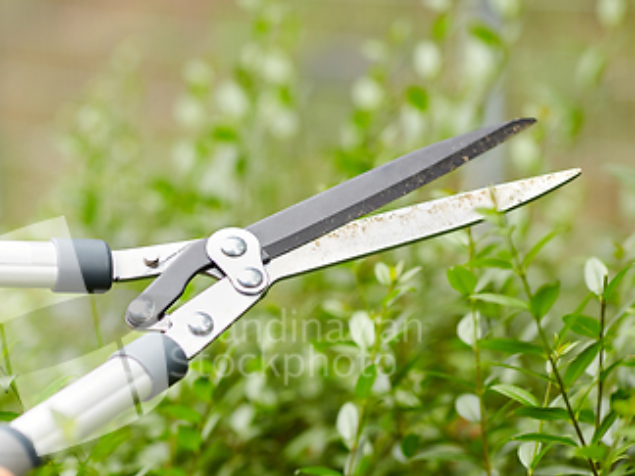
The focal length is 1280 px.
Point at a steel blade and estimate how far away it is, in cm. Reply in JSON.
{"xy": [414, 224], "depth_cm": 83.2}
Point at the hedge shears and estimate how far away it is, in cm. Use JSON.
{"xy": [169, 271], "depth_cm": 83.1}
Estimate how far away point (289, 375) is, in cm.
111.7
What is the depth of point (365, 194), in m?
0.828
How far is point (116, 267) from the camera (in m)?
0.842
